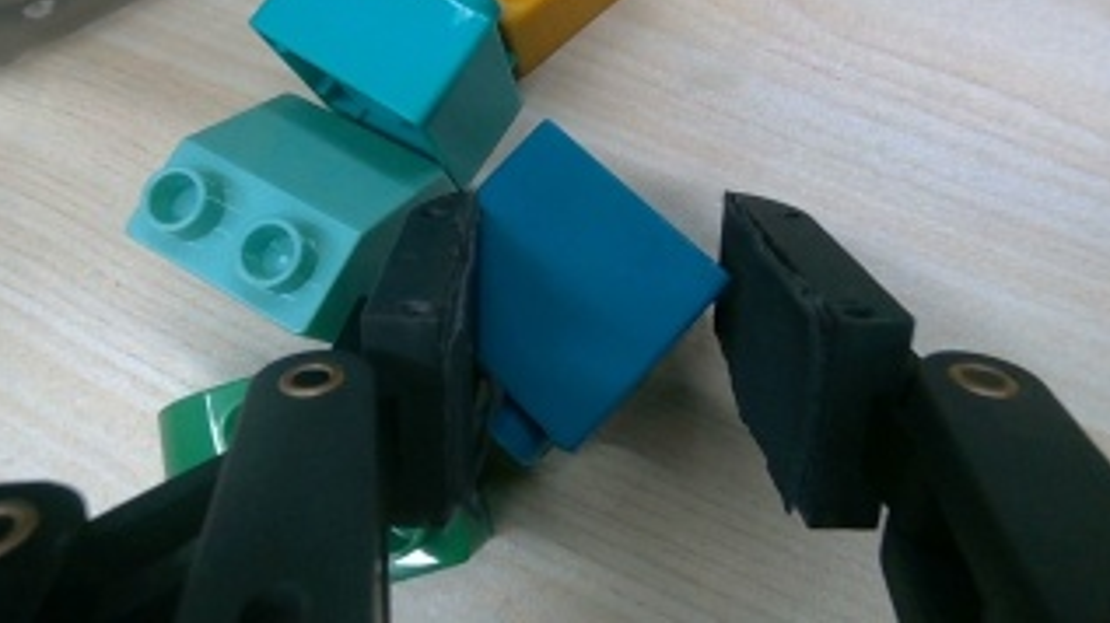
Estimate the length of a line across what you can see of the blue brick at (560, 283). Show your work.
Real size ≈ 2.7 cm
Endpoints: (486, 367), (638, 197)
Size in the image = sqrt((638 - 486)^2 + (367 - 197)^2) = 228 px
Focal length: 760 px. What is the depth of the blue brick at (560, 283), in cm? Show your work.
Distance from the camera = focal length * real size / size in the image = 760 * 2.7 / 228 = 9.0 cm
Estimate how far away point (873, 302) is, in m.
0.072
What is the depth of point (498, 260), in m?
0.092
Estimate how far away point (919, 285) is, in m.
0.121
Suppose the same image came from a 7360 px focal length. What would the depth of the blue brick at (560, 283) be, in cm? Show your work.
Distance from the camera = focal length * real size / size in the image = 7360 * 2.7 / 228 = 87.2 cm
